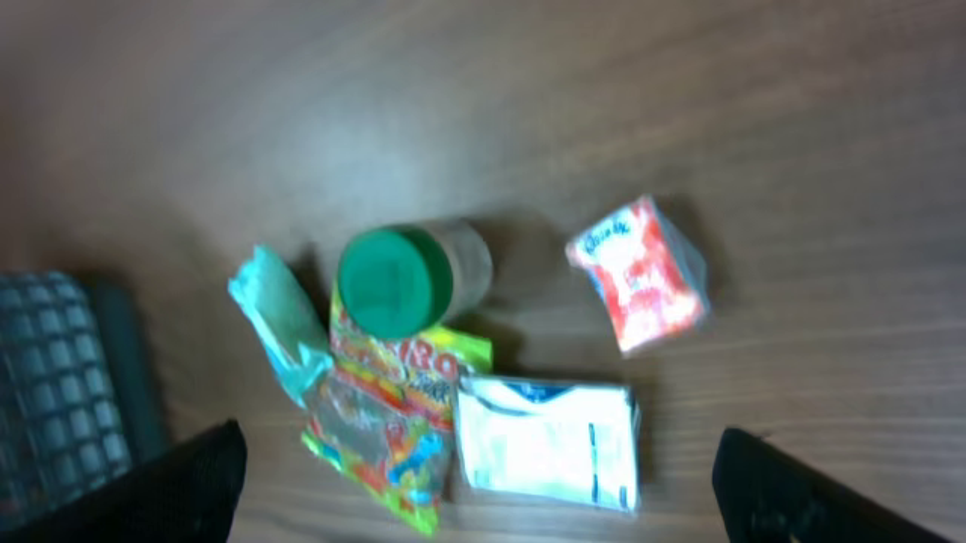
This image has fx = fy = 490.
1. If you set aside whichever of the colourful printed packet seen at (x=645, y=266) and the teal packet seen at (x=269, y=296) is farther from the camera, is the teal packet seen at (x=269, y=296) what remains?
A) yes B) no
B
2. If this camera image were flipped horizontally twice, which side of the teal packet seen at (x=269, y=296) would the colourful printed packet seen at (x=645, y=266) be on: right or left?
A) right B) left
A
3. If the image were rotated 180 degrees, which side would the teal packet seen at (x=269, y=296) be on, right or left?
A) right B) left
A
